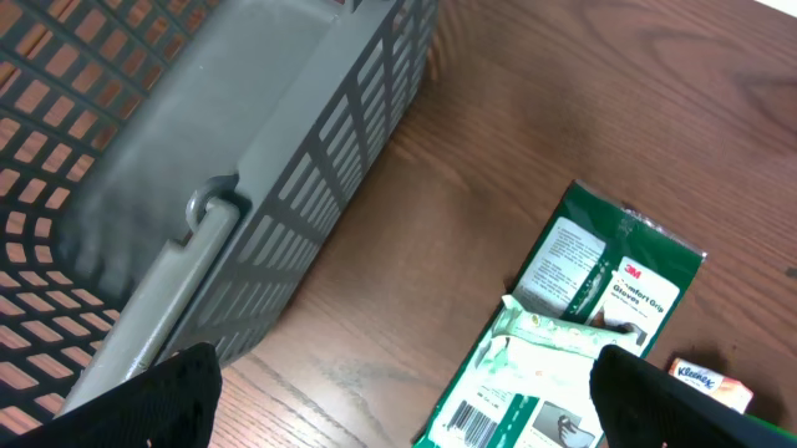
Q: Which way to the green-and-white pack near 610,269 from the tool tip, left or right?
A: Right, no doubt.
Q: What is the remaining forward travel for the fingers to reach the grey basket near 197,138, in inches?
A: 13.1 in in the pointing direction.
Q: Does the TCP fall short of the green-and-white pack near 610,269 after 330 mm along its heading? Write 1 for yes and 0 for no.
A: 0
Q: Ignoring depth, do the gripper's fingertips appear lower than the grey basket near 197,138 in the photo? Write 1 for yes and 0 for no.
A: 1.
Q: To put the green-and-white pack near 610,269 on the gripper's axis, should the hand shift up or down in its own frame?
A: Shift down.
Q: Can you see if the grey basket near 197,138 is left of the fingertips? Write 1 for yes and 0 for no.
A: 1
